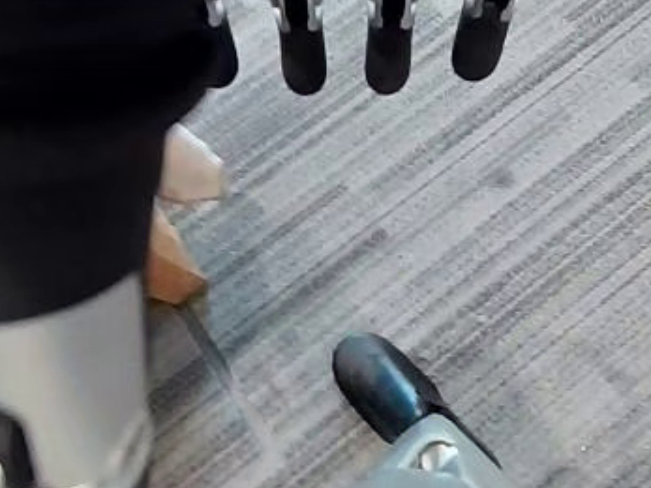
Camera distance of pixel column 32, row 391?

14.0 cm

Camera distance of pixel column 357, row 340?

58.3 cm

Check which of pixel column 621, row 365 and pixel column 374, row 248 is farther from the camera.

pixel column 374, row 248

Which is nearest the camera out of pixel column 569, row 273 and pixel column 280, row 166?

pixel column 569, row 273

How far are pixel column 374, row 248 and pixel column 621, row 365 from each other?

26.7 cm

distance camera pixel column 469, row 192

61.4 cm

